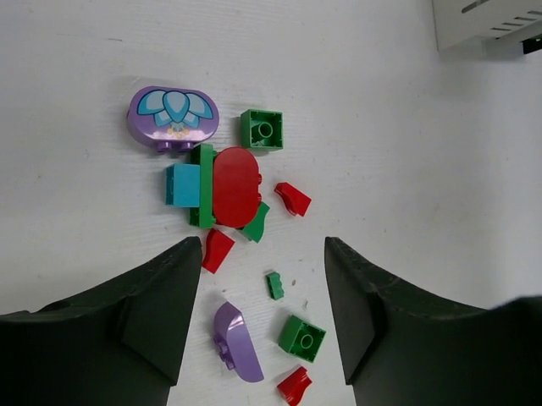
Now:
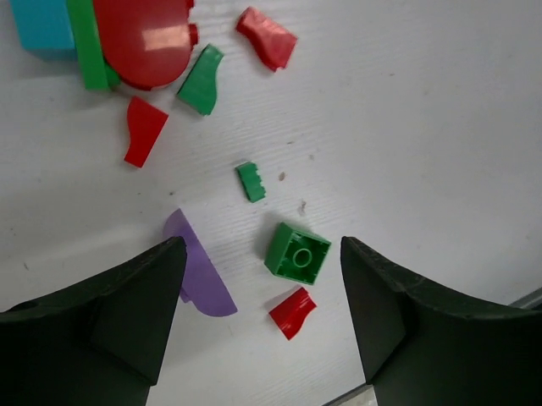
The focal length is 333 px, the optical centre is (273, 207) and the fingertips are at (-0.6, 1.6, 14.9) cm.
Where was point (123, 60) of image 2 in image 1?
[221, 212]
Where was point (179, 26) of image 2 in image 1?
[253, 194]
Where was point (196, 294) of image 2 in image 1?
[238, 362]
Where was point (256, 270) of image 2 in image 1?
[271, 350]
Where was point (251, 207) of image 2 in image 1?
[272, 303]
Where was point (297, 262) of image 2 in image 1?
[303, 344]
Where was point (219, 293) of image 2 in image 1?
[253, 364]
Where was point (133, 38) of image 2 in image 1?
[229, 201]
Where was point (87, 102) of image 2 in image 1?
[185, 230]
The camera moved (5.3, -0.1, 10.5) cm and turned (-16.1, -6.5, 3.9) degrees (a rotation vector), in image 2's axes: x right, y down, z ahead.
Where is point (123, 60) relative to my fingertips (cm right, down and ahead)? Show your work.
In image 1: (221, 212)
Lens distortion: small
Without the rotation = (221, 212) rotated by (16.1, 6.5, -3.9) degrees = (255, 119)
Shift in x = 255 - 123 = 132 px
Pixels from centre = 255 - 273 = -18 px
Depth = (focal length · move right - pixels from centre · move ahead) / shift = (333 · 5.3 - (-18) · 10.5) / 132 = (1764.9 - (-189)) / 132 = 1953.9 / 132 = 14.8 cm
Right of the camera = (x - centre x) · depth / focal length = (123 - 273) · 14.8 / 333 = -6.7 cm
Down from the camera = (y - centre y) · depth / focal length = (60 - 207) · 14.8 / 333 = -6.5 cm
Offset = (right, down, depth) - fingertips = (-6.7, -6.5, 14.8) - (-0.6, 1.6, 14.9) = (-6.1, -8.1, -0.1) cm
Would the fingertips close on that exact spot? no
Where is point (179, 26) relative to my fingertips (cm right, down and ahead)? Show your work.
In image 1: (253, 194)
Lens distortion: small
Without the rotation = (253, 194) rotated by (16.1, 6.5, -3.9) degrees = (287, 97)
Shift in x = 287 - 179 = 108 px
Pixels from centre = 287 - 273 = 14 px
Depth = (focal length · move right - pixels from centre · move ahead) / shift = (333 · 5.3 - 14 · 10.5) / 108 = (1764.9 - 147) / 108 = 1617.9 / 108 = 15.0 cm
Right of the camera = (x - centre x) · depth / focal length = (179 - 273) · 15.0 / 333 = -4.2 cm
Down from the camera = (y - centre y) · depth / focal length = (26 - 207) · 15.0 / 333 = -8.2 cm
Offset = (right, down, depth) - fingertips = (-4.2, -8.2, 15.0) - (-0.6, 1.6, 14.9) = (-3.6, -9.8, 0.1) cm
Would the fingertips close on that exact spot? no
